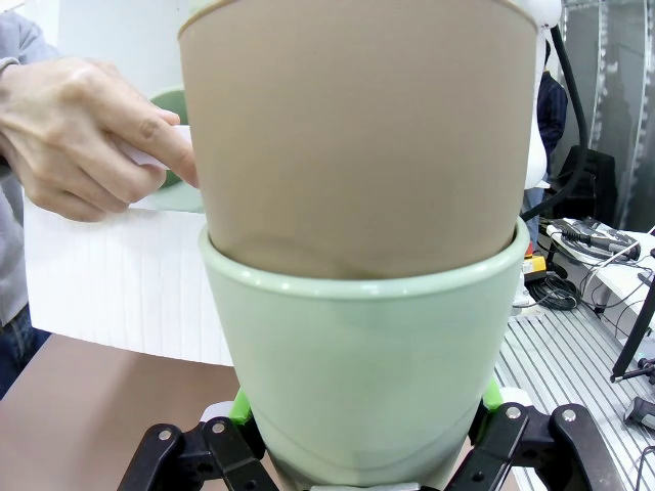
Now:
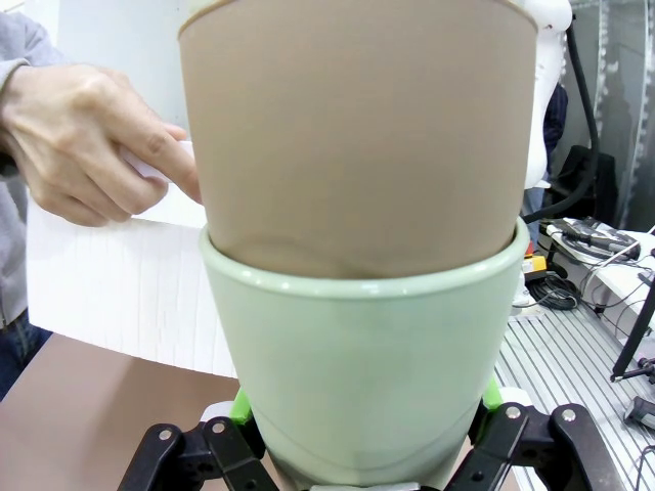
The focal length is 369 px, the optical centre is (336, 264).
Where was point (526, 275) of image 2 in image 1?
[526, 275]
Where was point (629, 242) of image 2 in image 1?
[629, 243]
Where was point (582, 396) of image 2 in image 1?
[582, 396]
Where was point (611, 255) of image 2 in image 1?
[611, 255]
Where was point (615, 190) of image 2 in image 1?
[615, 190]
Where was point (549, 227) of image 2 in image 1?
[548, 227]
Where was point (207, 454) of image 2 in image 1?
on the gripper
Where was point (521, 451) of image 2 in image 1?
on the gripper
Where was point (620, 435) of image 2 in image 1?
[620, 435]
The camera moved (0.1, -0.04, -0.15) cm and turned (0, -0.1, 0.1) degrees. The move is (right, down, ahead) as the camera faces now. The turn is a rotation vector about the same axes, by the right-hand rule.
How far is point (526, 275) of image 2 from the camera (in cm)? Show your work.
Match in image 1: (526, 275)
Lens distortion: too large to triangulate
Depth ≈ 87.8 cm
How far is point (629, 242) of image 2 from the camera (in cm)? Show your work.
Match in image 1: (629, 243)
Lens distortion: too large to triangulate
Depth ≈ 89.0 cm
